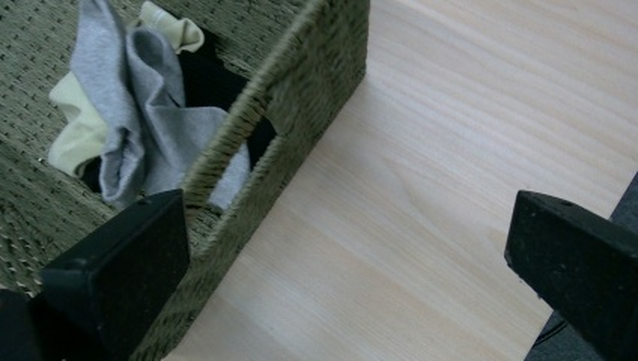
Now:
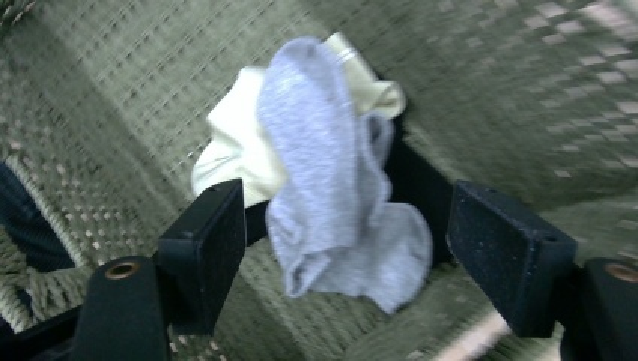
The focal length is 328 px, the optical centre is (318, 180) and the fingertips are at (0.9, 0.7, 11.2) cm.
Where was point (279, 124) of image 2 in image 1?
[83, 67]
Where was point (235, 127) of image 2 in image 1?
[70, 94]
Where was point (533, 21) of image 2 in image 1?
out of view
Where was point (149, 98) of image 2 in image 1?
[11, 105]
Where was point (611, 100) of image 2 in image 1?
out of view
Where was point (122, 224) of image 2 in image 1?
out of view
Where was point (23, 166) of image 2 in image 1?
out of view
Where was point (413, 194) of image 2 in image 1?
[226, 101]
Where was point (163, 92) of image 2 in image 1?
[22, 96]
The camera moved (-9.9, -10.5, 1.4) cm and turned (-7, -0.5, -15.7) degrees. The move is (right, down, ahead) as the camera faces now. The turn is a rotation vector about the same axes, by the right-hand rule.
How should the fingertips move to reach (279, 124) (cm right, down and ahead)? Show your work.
In image 1: (83, 67)
Lens distortion: small
Without the rotation = (83, 67) rotated by (7, 0.5, 15.7) degrees = (120, -43)
Shift in y = -43 - 124 = -167 px
Pixels from centre = -43 - 180 = -223 px
Depth = (focal length · move down - pixels from centre · move ahead) / shift = (328 · (-10.5) - (-223) · 1.4) / (-167) = (-3444 - (-312.2)) / (-167) = -3131.8 / (-167) = 18.8 cm
Right of the camera = (x - centre x) · depth / focal length = (279 - 318) · 18.8 / 328 = -2.2 cm
Down from the camera = (y - centre y) · depth / focal length = (124 - 180) · 18.8 / 328 = -3.2 cm
Offset = (right, down, depth) - fingertips = (-2.2, -3.2, 18.8) - (0.9, 0.7, 11.2) = (-3.1, -3.9, 7.6) cm
Between the fingers? no
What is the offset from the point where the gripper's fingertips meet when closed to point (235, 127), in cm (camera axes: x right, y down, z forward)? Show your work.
In image 1: (70, 94)
Lens distortion: small
Without the rotation = (70, 94) rotated by (7, 0.5, 15.7) degrees = (101, -17)
Shift in y = -17 - 127 = -144 px
Pixels from centre = -17 - 180 = -197 px
Depth = (focal length · move down - pixels from centre · move ahead) / shift = (328 · (-10.5) - (-197) · 1.4) / (-144) = (-3444 - (-275.8)) / (-144) = -3168.2 / (-144) = 22.0 cm
Right of the camera = (x - centre x) · depth / focal length = (235 - 318) · 22.0 / 328 = -5.6 cm
Down from the camera = (y - centre y) · depth / focal length = (127 - 180) · 22.0 / 328 = -3.6 cm
Offset = (right, down, depth) - fingertips = (-5.6, -3.6, 22.0) - (0.9, 0.7, 11.2) = (-6.5, -4.3, 10.8) cm
Between the fingers? no
